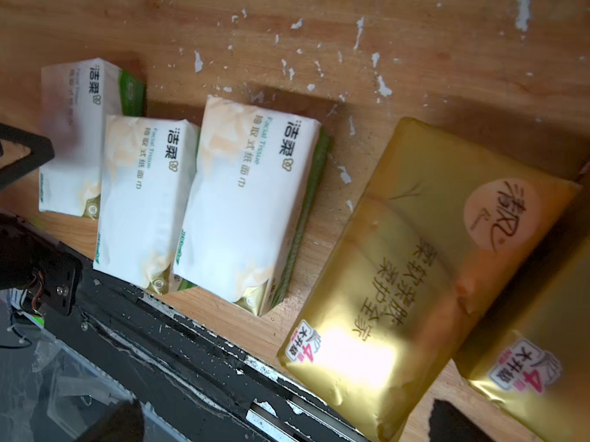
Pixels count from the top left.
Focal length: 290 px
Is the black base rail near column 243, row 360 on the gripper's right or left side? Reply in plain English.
For alignment with the black base rail near column 243, row 360, the direction of travel is left.
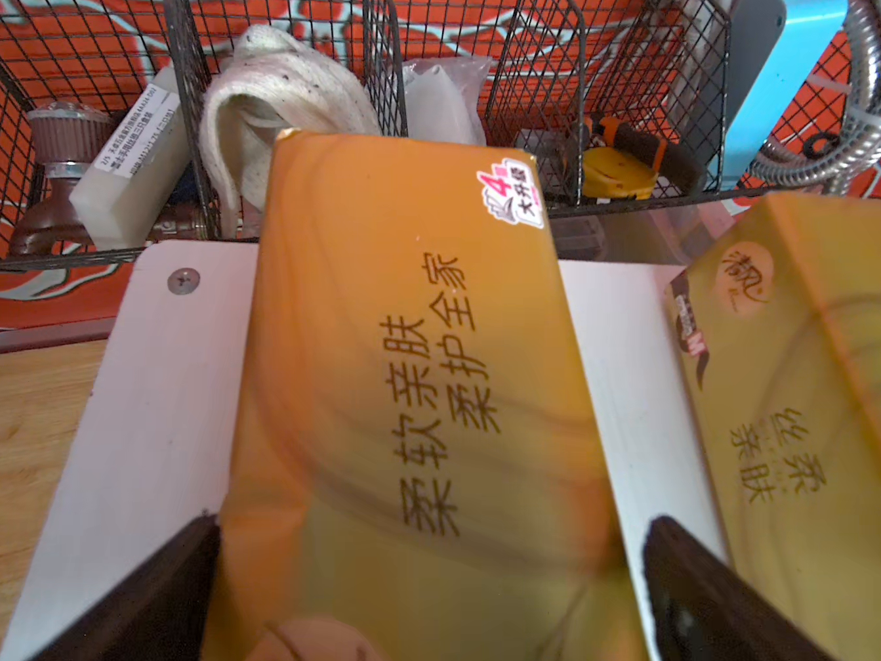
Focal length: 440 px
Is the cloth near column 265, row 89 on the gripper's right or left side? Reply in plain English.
For alignment with the cloth near column 265, row 89, the direction of travel is left.
